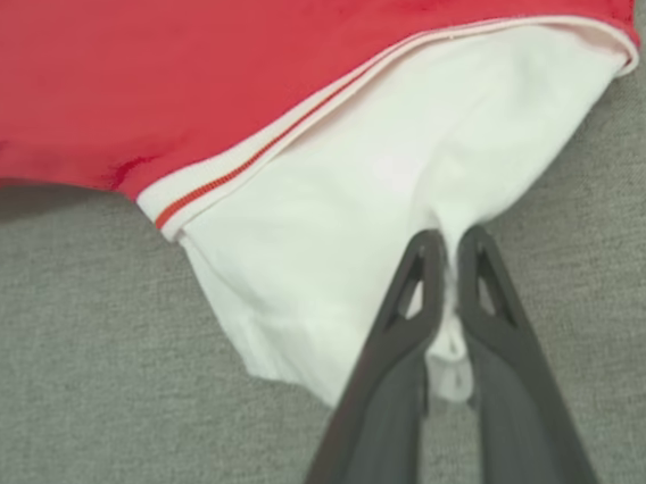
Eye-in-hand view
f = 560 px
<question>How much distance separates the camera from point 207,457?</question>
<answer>18.3cm</answer>
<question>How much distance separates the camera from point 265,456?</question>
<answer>17.5cm</answer>
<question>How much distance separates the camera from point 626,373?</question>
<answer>13.9cm</answer>
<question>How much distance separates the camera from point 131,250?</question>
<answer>21.5cm</answer>
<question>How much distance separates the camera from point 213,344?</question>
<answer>19.1cm</answer>
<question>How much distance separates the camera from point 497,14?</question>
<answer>15.7cm</answer>
